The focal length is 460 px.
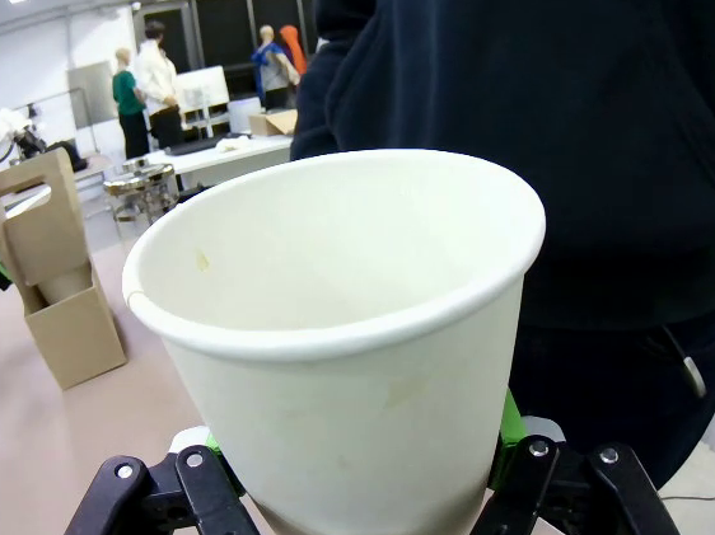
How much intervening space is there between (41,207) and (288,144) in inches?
48.21

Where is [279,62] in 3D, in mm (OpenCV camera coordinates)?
(-919, -2431, 5087)

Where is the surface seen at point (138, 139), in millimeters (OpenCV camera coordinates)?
(-2169, -1276, 4125)

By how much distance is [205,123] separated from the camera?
469.0cm

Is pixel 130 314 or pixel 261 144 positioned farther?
pixel 261 144

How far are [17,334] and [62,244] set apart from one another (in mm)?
198

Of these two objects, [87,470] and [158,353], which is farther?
[158,353]

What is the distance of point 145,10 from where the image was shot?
4.83m

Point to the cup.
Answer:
(336, 320)

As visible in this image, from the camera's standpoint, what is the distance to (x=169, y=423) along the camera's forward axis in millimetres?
351

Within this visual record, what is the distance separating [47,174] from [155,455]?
31.3 centimetres

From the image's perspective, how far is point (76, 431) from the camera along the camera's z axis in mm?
343

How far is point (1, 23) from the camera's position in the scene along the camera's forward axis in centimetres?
392.6

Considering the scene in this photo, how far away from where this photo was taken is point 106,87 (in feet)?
17.19

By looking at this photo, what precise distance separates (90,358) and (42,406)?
0.07 meters

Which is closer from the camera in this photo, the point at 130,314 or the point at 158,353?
the point at 158,353

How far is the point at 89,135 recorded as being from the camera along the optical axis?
529.5cm

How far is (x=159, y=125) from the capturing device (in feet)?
12.52
